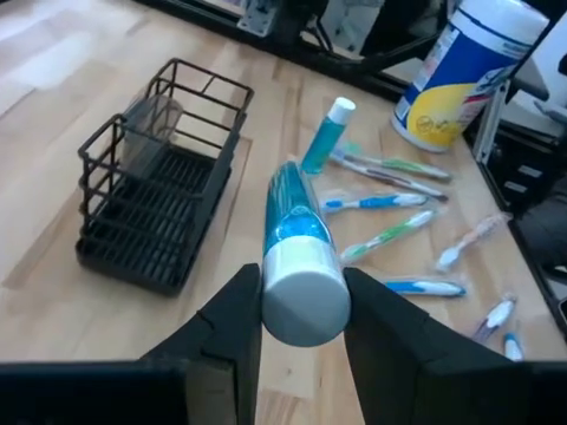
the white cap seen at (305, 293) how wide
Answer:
2.0 cm
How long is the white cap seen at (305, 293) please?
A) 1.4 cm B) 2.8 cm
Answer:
B) 2.8 cm
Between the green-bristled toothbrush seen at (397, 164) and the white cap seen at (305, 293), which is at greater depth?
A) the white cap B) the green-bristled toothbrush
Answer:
B) the green-bristled toothbrush
